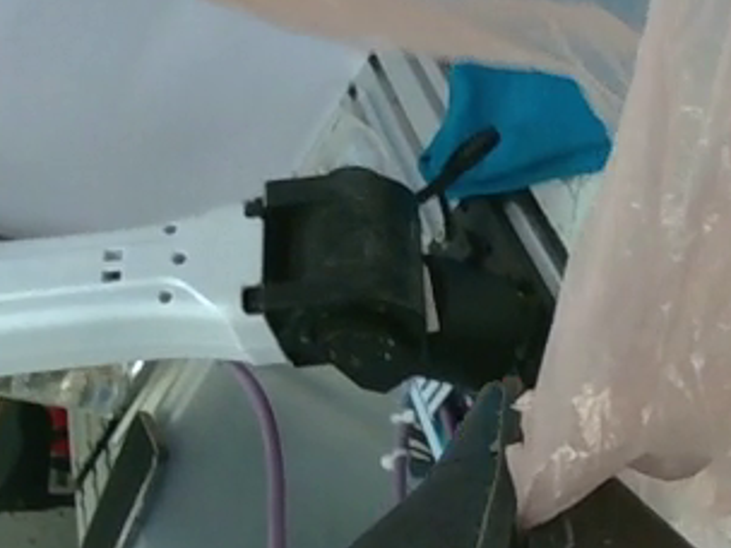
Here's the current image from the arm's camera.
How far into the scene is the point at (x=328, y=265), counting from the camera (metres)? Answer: About 0.457 m from the camera.
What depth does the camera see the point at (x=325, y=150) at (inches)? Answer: I'd estimate 31.4 in.
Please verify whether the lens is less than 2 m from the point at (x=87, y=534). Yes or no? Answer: yes
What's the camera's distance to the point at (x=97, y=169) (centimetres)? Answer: Roughly 78.2 cm.
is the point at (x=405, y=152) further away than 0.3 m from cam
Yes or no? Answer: yes
